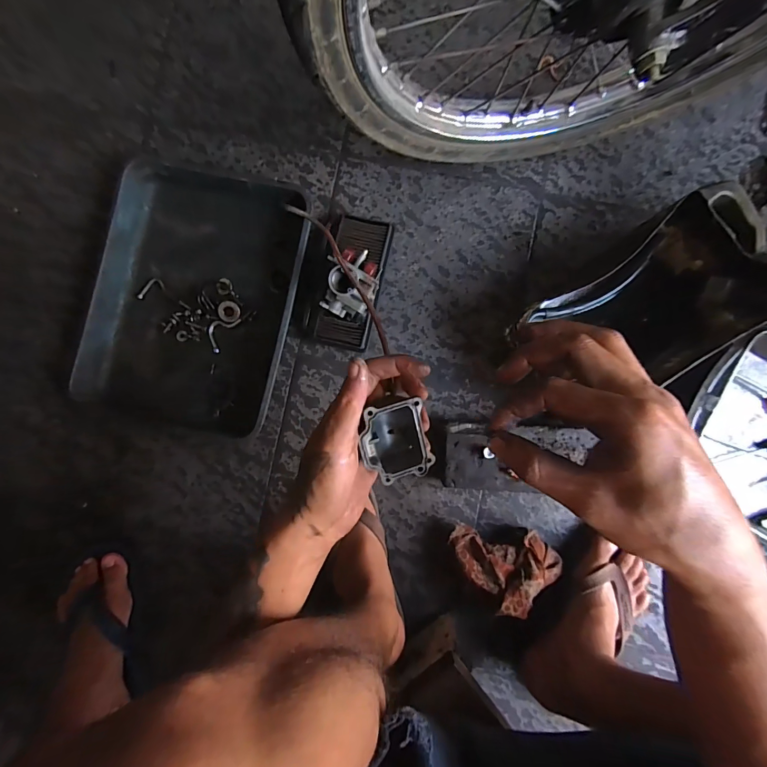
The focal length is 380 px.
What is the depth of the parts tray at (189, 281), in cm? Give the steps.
Endpoints: (227, 177), (167, 421)
Actual span ≈ 35.1 cm
Apparent span = sqrt((227 - 167)^2 + (421 - 177)^2) = 251 px
Distance from the camera = focal length * actual span / apparent span = 380 * 35.1 / 251 = 53.1 cm
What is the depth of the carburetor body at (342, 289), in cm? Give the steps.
Endpoints: (350, 252), (350, 319)
Actual span ≈ 8.7 cm
Apparent span = 319 - 252 = 67 px
Distance from the camera = focal length * actual span / apparent span = 380 * 8.7 / 67 = 49.3 cm
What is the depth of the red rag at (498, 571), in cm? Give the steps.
Endpoints: (456, 560), (562, 560)
Actual span ≈ 14.0 cm
Apparent span = 562 - 456 = 106 px
Distance from the camera = focal length * actual span / apparent span = 380 * 14.0 / 106 = 50.2 cm
